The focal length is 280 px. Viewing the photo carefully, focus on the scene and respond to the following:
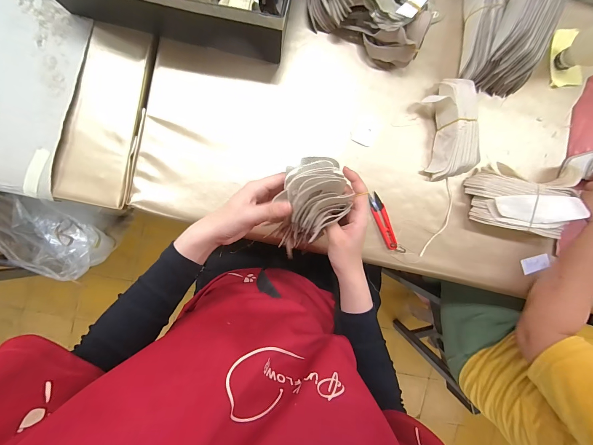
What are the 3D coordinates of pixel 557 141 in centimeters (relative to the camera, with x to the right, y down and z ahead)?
(46.5, -14.4, 49.1)

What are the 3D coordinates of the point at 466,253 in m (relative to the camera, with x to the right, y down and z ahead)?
(0.305, 0.055, 0.496)

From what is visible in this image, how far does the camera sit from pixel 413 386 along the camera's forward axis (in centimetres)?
124.7

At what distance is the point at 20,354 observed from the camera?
0.24 metres

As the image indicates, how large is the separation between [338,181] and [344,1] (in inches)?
11.15

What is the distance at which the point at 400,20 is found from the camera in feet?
1.27

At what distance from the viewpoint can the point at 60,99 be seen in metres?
0.42

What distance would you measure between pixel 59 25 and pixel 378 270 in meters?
0.72

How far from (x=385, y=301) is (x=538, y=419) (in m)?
0.79

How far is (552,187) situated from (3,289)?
173.2cm

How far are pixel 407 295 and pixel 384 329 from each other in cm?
21.4

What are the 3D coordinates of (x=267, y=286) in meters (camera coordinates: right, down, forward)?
(-0.047, 0.104, 0.446)

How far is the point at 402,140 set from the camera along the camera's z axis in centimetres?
47.6

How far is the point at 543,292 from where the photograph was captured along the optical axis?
17.93 inches

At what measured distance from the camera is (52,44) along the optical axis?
41.4 centimetres

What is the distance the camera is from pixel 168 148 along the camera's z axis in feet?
1.49

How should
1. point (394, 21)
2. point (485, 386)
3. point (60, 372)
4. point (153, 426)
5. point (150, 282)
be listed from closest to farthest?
point (153, 426)
point (60, 372)
point (150, 282)
point (394, 21)
point (485, 386)

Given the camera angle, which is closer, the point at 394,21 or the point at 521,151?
the point at 394,21

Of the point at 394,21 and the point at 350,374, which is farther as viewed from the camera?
the point at 394,21

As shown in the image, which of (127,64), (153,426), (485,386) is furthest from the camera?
(485,386)

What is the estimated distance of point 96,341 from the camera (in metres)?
0.35

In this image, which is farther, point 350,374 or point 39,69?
point 39,69

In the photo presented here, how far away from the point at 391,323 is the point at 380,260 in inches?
35.46
